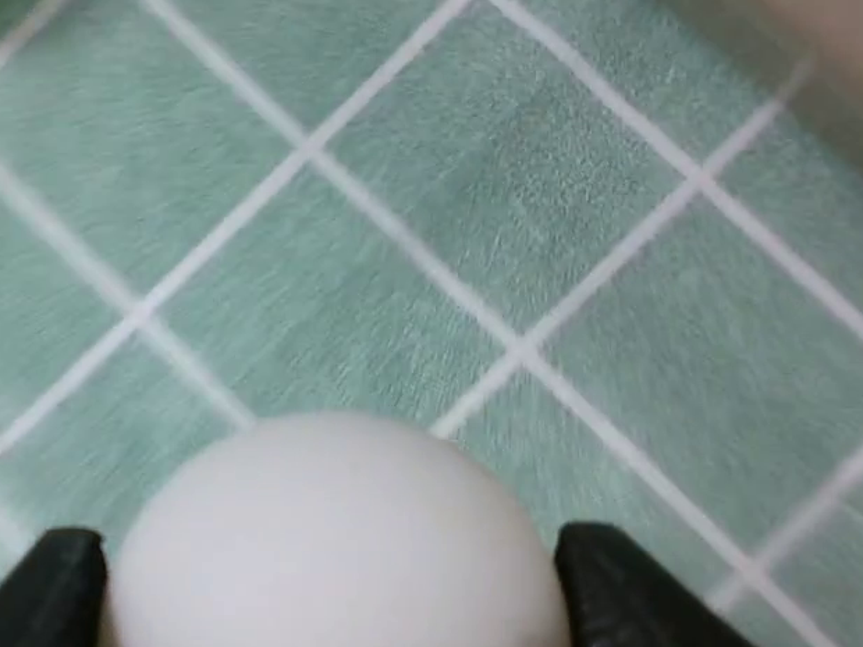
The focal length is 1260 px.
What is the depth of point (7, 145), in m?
0.20
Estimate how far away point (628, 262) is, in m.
0.20
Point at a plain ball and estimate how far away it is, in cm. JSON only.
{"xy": [334, 639], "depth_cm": 9.6}
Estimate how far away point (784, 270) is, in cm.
19.4
